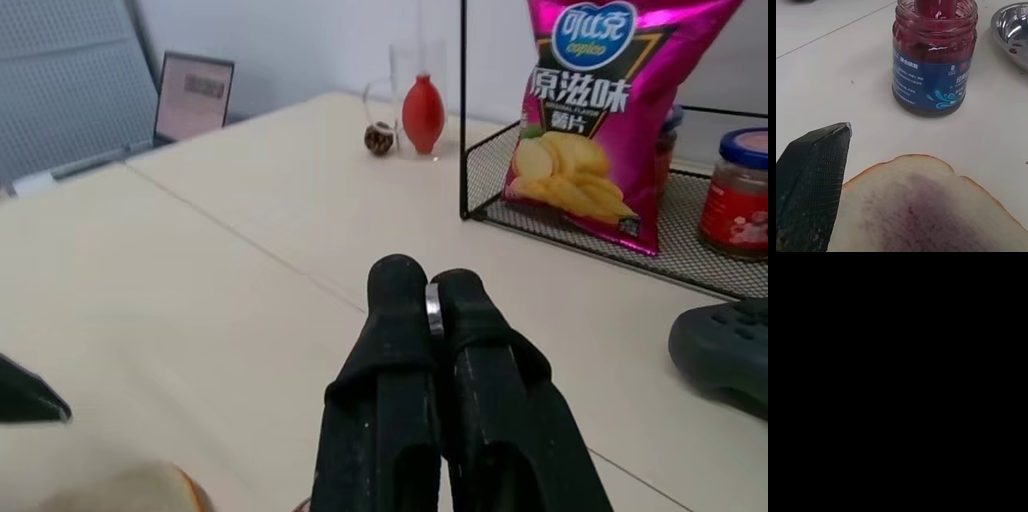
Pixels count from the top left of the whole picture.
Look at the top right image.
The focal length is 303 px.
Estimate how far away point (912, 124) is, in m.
0.227
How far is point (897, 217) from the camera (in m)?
0.161
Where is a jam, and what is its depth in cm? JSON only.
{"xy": [932, 35], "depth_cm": 18.1}
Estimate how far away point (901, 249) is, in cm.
15.0
